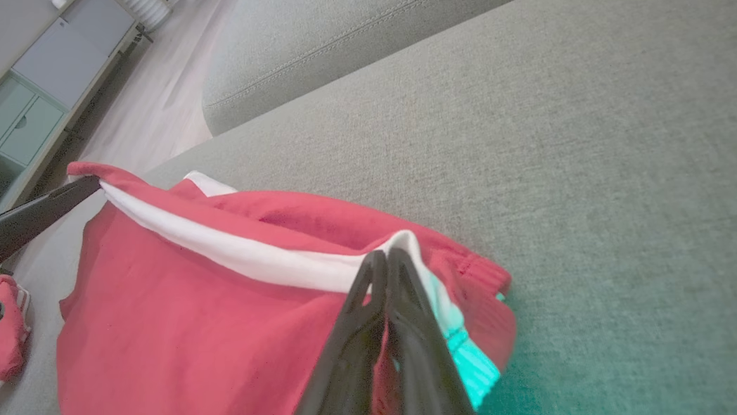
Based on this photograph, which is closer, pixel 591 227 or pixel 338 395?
pixel 338 395

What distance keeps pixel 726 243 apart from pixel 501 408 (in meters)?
0.095

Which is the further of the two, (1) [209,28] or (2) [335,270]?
(1) [209,28]

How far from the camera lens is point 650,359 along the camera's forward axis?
0.101 meters

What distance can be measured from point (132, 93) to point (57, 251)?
88.33 inches

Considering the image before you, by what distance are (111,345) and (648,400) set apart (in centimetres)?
26.1

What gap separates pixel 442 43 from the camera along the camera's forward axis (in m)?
0.262

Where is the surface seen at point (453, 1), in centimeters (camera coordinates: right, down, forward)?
(9.5, -23.1, 39.7)

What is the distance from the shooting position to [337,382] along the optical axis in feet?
0.203

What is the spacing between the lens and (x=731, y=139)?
12.3cm

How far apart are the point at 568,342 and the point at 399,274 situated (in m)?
0.071

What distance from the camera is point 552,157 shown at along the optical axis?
0.155 meters

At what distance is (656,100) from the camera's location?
0.482ft

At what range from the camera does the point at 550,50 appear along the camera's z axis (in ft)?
0.644

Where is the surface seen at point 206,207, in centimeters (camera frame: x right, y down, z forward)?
(-9.4, 0.0, 20.4)

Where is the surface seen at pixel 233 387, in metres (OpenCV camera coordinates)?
(-0.054, 0.072, 0.134)

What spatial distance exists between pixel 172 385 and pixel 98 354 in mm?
85

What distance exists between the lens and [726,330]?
0.312 feet

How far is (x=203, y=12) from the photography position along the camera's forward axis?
247.1cm

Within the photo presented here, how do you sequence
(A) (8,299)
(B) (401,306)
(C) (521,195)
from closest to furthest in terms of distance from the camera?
1. (B) (401,306)
2. (C) (521,195)
3. (A) (8,299)

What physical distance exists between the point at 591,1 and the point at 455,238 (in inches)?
6.99

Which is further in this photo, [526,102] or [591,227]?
[526,102]

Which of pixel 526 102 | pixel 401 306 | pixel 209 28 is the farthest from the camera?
pixel 209 28
